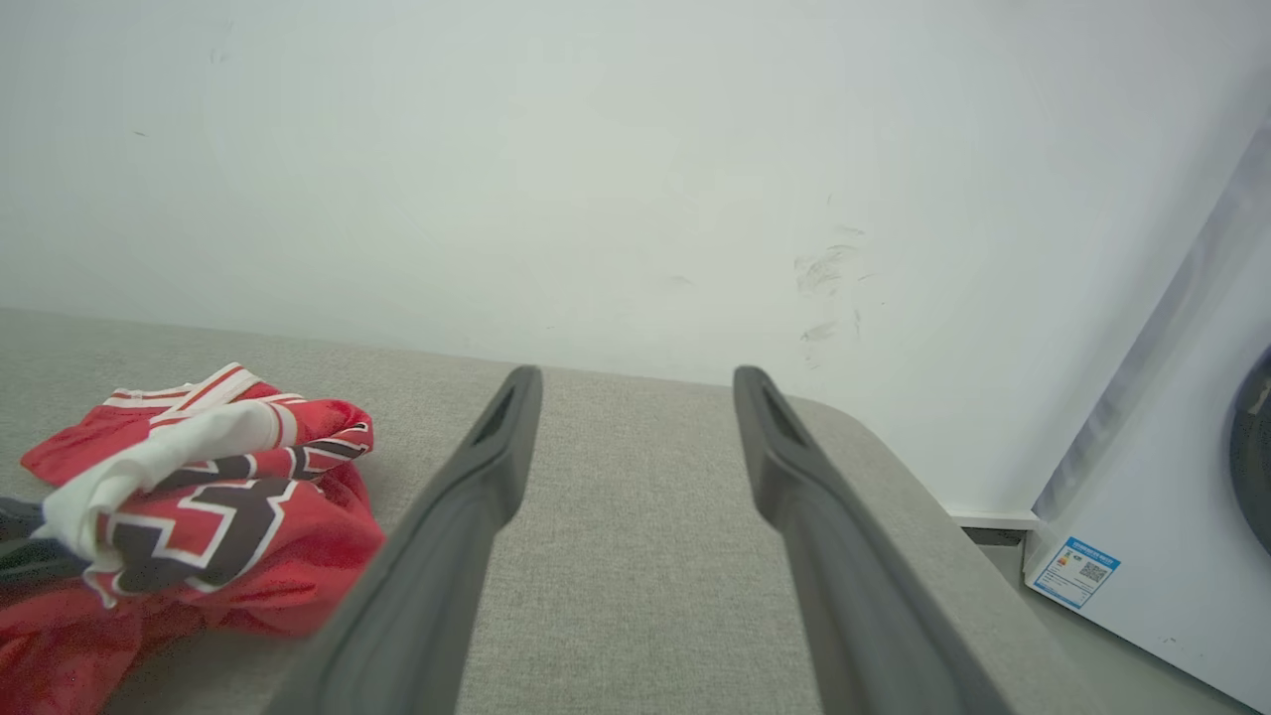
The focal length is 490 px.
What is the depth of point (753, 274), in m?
0.640
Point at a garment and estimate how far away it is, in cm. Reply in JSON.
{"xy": [210, 504], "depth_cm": 16.8}
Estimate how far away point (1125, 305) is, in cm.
69.6
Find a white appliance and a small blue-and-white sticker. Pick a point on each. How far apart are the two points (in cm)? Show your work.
White appliance: pixel (1149, 557), depth ~ 67.4 cm
Small blue-and-white sticker: pixel (1078, 569), depth ~ 74.0 cm
Gap in the image plane ~ 6.8 cm
Depth gap = 74.0 - 67.4 = 6.6 cm
Total distance = sqrt(gap in the image plane**2 + depth gap**2) = sqrt(6.8**2 + 6.6**2) = 9.5 cm
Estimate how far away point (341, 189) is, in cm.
56.1
